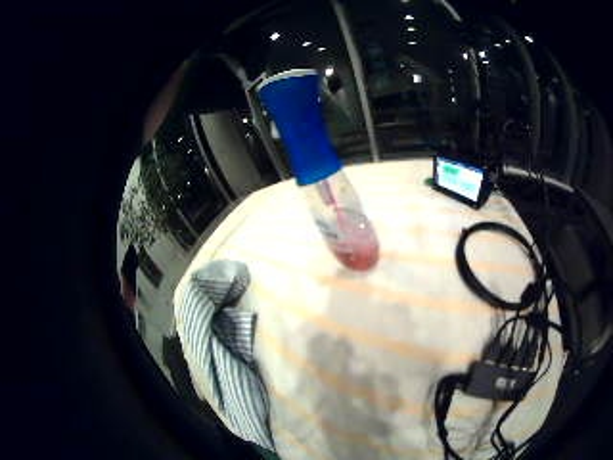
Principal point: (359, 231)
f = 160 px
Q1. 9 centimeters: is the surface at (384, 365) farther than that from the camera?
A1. Yes

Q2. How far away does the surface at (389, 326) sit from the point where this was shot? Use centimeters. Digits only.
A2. 18.0

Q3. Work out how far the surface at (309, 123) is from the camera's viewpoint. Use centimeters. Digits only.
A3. 11.0

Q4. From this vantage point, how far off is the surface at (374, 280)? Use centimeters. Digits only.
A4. 22.8

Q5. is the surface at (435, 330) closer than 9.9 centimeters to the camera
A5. No

